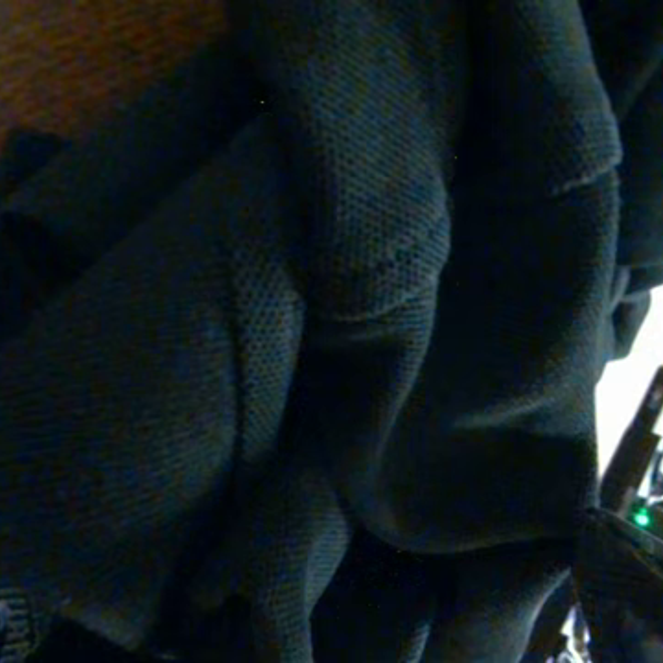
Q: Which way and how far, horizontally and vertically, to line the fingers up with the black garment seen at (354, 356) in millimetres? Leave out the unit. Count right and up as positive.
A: (7, 34)
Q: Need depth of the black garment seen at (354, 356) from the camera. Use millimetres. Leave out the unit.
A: 80
